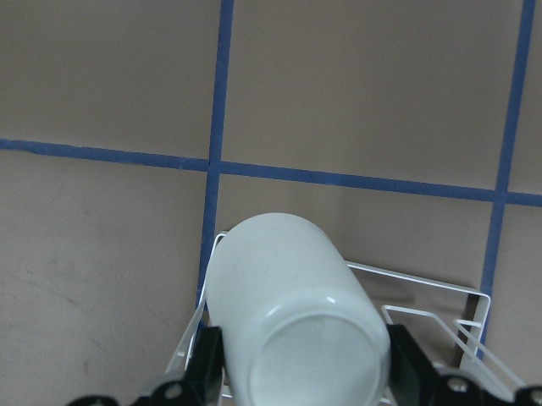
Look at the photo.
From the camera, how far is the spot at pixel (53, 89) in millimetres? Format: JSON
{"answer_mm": 312}
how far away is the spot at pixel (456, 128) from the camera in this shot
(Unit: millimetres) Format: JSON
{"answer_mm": 314}
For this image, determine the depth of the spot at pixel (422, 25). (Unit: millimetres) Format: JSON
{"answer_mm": 308}
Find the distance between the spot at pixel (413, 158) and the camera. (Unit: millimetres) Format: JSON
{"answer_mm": 316}
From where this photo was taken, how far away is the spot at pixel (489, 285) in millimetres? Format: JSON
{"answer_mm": 324}
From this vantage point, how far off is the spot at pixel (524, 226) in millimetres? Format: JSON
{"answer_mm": 321}
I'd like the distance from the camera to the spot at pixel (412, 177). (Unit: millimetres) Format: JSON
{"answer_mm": 317}
